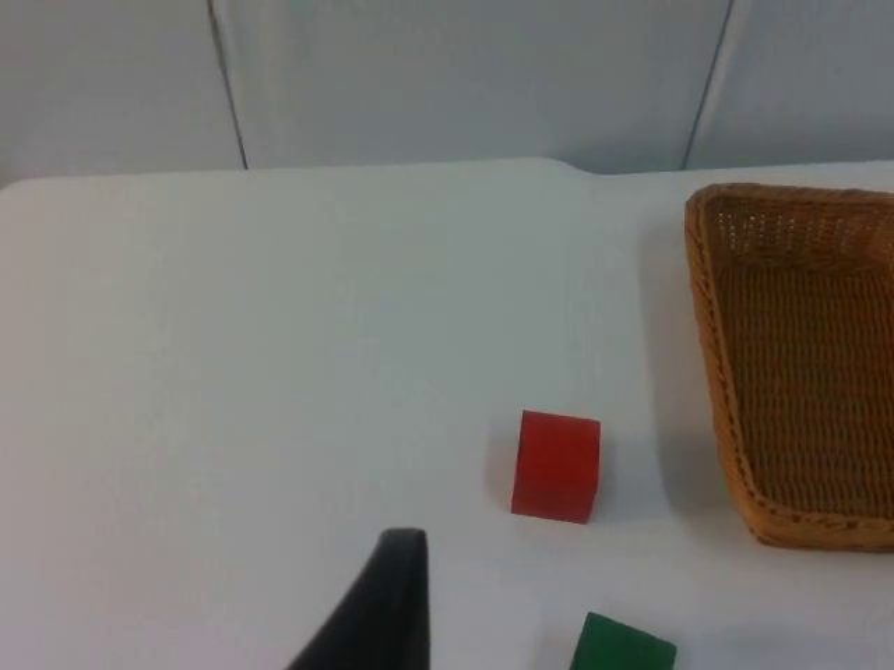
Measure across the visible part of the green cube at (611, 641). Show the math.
Actual size ~ 4.6 cm
Edges: (579, 641), (667, 641)
Size in pixels = 667 - 579 = 88 px
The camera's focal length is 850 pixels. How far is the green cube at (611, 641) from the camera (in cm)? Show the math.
Distance from the camera = focal length * actual size / size in pixels = 850 * 4.6 / 88 = 44.4 cm
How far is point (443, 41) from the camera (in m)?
0.668
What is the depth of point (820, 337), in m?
0.631
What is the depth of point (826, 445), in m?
0.572
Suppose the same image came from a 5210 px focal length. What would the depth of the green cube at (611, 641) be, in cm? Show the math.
Distance from the camera = focal length * actual size / size in pixels = 5210 * 4.6 / 88 = 272.3 cm
